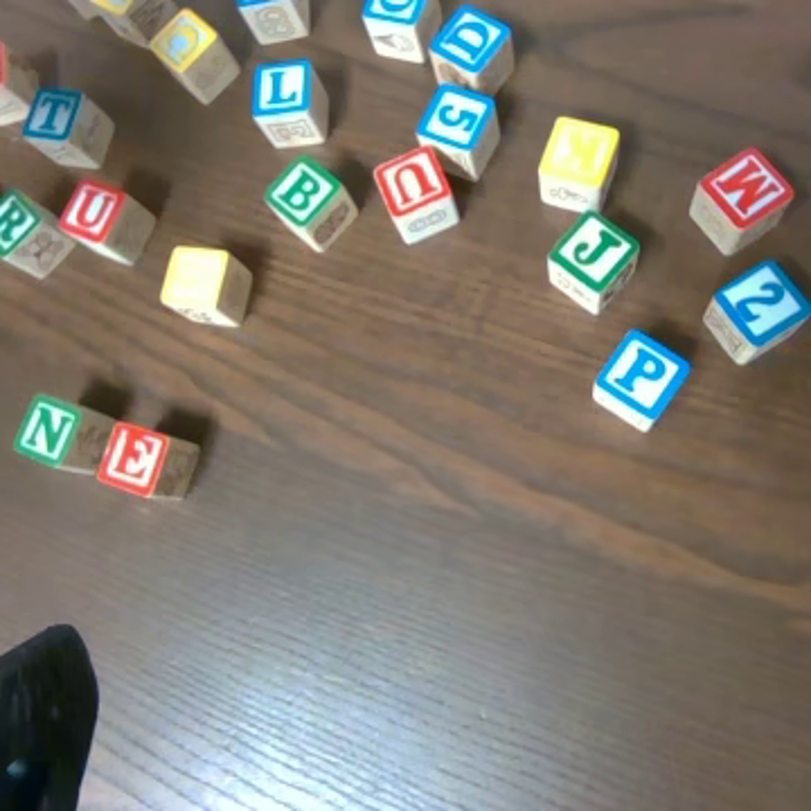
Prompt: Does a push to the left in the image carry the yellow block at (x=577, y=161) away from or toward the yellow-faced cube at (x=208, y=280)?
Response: toward

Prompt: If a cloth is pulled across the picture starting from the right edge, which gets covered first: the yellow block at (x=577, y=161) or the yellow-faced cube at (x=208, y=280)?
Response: the yellow block

